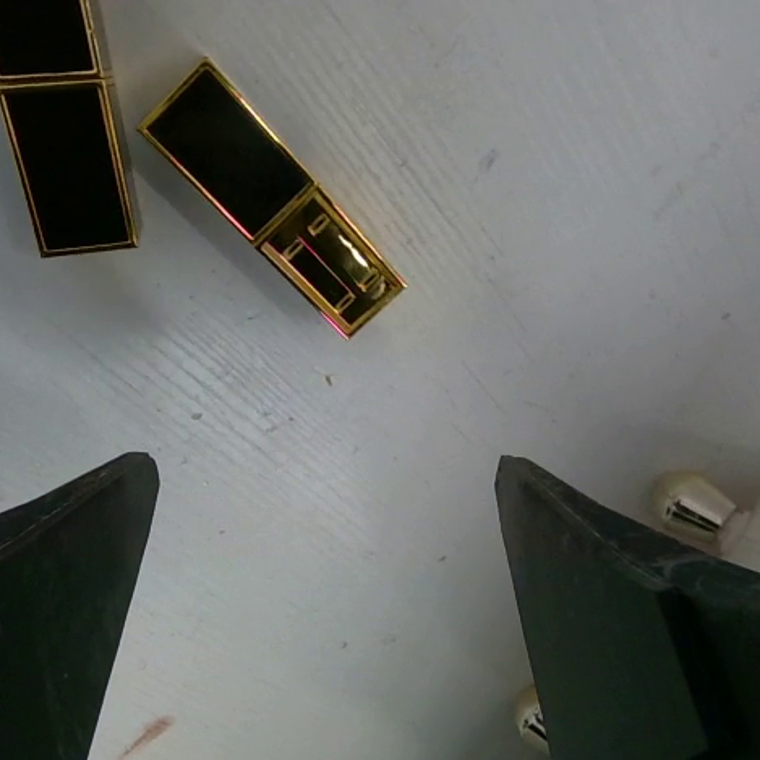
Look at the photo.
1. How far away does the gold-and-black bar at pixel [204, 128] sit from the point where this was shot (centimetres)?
approx. 14.6 cm
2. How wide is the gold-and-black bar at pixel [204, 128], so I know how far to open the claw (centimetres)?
approx. 2.1 cm
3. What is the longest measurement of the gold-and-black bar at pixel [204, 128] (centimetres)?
approx. 7.3 cm
